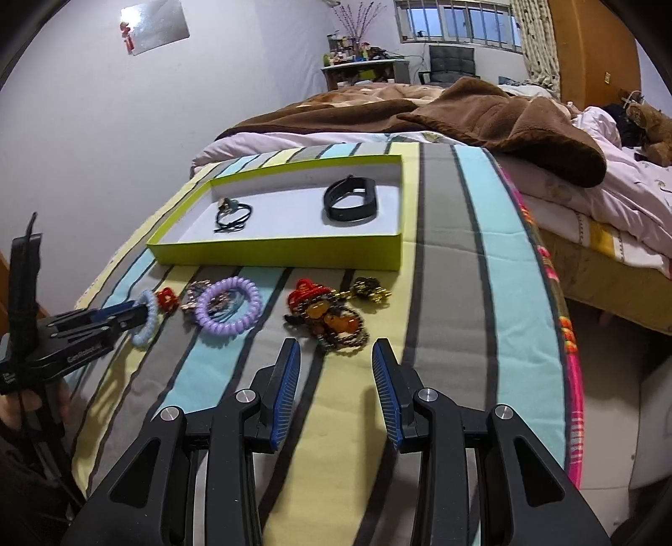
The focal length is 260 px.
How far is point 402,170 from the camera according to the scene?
26.1cm

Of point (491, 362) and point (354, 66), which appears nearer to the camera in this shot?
point (491, 362)

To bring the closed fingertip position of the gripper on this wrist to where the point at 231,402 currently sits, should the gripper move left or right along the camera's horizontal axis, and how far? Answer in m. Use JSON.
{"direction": "left", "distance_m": 0.034}

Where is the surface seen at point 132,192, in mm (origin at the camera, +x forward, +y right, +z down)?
(965, -1038, -462)

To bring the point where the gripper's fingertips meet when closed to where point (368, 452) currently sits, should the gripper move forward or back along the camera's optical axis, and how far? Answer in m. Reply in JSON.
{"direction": "back", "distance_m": 0.019}

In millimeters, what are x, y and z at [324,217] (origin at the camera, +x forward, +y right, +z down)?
(252, -10, -64)

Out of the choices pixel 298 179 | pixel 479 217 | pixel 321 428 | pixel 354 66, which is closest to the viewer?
pixel 321 428

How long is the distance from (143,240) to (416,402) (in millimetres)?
437

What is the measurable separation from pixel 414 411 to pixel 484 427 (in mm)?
25

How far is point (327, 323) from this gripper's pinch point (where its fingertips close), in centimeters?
2.6

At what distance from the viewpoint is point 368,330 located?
16.2cm

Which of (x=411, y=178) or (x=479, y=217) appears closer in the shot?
(x=479, y=217)

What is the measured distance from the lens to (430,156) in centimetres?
32.5

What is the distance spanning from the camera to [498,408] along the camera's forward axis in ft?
0.210

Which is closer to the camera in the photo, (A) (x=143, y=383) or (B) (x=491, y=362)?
(B) (x=491, y=362)

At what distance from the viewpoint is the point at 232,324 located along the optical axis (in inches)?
6.77

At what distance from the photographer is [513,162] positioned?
1.271 feet

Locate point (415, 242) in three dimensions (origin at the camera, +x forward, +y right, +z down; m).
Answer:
(0.207, 0.068, -0.033)

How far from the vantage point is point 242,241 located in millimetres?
199

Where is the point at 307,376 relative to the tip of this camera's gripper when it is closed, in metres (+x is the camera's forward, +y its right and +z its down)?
(0.017, -0.017, 0.020)

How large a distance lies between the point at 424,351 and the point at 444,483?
0.341 ft

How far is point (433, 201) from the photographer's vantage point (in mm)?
244

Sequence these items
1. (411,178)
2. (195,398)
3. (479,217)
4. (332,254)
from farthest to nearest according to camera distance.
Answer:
(411,178), (479,217), (332,254), (195,398)

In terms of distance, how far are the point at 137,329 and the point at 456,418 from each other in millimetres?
255

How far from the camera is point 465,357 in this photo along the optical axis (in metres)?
0.132

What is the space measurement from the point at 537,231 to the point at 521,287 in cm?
8.8

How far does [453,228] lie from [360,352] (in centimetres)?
14.1
